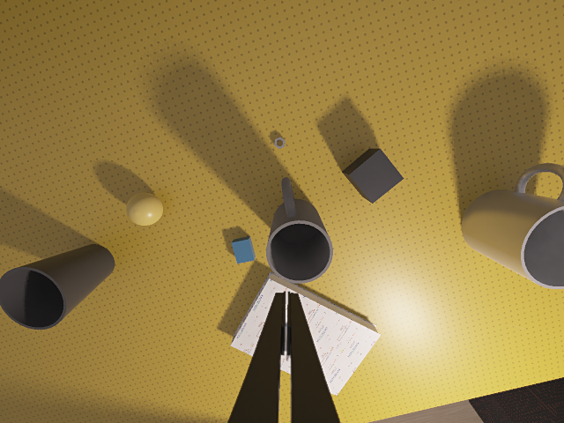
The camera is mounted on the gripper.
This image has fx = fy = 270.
depth check: the cup at x=41, y=295 vs point x=117, y=258, which is farther Point x=117, y=258
depth check: the ball at x=144, y=209 vs the book at x=327, y=326, which is farther The book
depth check: point x=447, y=346 vs the nut at x=276, y=141, which is farther Point x=447, y=346
depth check: point x=359, y=416 vs the mug at x=298, y=241, which is farther Point x=359, y=416
depth check: point x=402, y=339 vs point x=234, y=159, which is farther Point x=402, y=339
